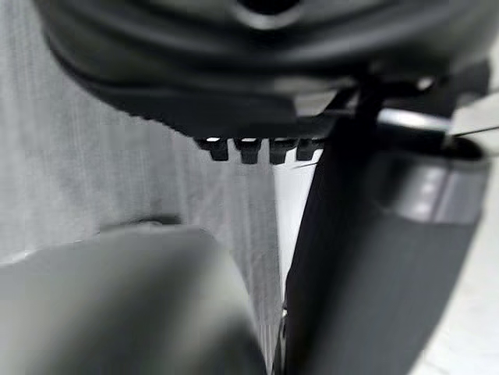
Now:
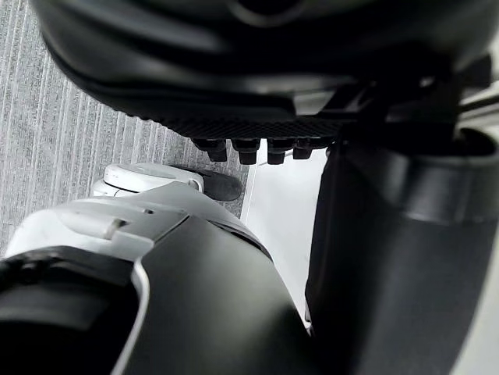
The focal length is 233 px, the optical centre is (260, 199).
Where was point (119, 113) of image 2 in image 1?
[157, 143]
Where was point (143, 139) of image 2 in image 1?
[183, 163]
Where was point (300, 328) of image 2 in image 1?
on the gripper
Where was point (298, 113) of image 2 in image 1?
on the gripper
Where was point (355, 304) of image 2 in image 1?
on the gripper
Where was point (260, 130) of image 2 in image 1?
on the gripper
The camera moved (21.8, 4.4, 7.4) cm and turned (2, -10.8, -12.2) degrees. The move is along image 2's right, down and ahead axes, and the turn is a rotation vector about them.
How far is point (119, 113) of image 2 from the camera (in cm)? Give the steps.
Same point in image 1: (157, 143)
Lens distortion: small
Corrected for the turn = (157, 143) rotated by (-2, 10.8, 12.2) degrees = (218, 140)
Disparity in x = 218 - 119 = 99 px
Pixels from centre = 218 - 260 = -42 px
Depth = (focal length × move right - pixels from centre × move ahead) / disparity = (233 × 21.8 - (-42) × 7.4) / 99 = (5079.4 - (-310.8)) / 99 = 5390.2 / 99 = 54.4 cm
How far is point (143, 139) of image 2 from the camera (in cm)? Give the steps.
Same point in image 1: (183, 163)
Lens distortion: small
Corrected for the turn = (183, 163) rotated by (-2, 10.8, 12.2) degrees = (237, 162)
Disparity in x = 237 - 143 = 94 px
Pixels from centre = 237 - 260 = -23 px
Depth = (focal length × move right - pixels from centre × move ahead) / disparity = (233 × 21.8 - (-23) × 7.4) / 94 = (5079.4 - (-170.2)) / 94 = 5249.6 / 94 = 55.8 cm
